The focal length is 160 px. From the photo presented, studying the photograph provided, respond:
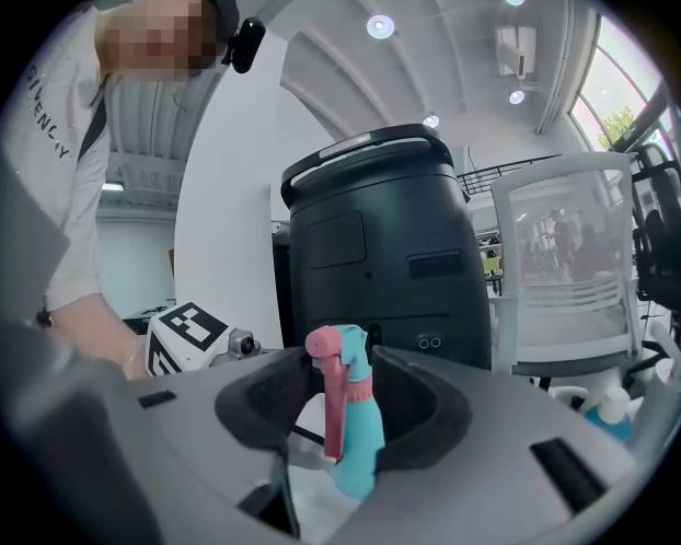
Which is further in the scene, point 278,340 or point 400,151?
point 278,340

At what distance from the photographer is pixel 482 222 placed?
3964 millimetres

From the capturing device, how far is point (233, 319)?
13.20 inches

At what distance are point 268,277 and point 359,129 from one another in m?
5.83

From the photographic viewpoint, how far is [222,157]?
323 millimetres

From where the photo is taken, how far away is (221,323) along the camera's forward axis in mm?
151

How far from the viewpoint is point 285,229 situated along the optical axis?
0.80 meters

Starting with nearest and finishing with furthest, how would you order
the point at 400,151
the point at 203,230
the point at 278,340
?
1. the point at 203,230
2. the point at 400,151
3. the point at 278,340

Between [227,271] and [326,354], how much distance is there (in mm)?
356

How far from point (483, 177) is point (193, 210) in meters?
6.24

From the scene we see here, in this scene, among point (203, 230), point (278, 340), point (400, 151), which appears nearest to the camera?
point (203, 230)

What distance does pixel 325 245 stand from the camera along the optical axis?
1.334 feet

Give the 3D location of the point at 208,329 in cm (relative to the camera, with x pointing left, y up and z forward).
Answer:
(12.6, -5.6, 13.0)

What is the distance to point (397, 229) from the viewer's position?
34.0cm

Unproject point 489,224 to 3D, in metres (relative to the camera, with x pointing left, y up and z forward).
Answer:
(-4.518, 1.417, 3.861)

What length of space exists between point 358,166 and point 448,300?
37.6 cm

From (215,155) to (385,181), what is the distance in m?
0.44

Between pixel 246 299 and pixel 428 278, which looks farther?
pixel 246 299

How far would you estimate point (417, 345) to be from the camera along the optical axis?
319 mm

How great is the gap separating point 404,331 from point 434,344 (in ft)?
0.23

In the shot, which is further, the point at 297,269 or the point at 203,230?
the point at 297,269

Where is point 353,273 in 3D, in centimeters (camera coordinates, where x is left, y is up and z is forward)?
(-2.9, -0.1, 37.6)

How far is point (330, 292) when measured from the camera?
1.326ft
